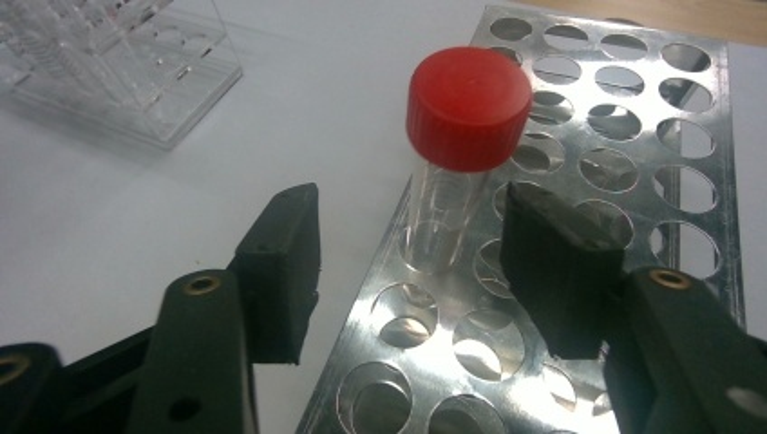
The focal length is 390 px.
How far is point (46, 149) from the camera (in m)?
0.252
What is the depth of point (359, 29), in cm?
30.2
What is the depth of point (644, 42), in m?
0.164
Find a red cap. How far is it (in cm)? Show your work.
Pixel: (469, 98)
Edge pixels: (469, 47), (469, 170)
Span in pixels = 170 − 47 = 123 px
Actual span ≈ 2.2 cm
Distance = focal length × actual span ÷ span in pixels = 390 × 2.2 ÷ 123 = 7.0 cm
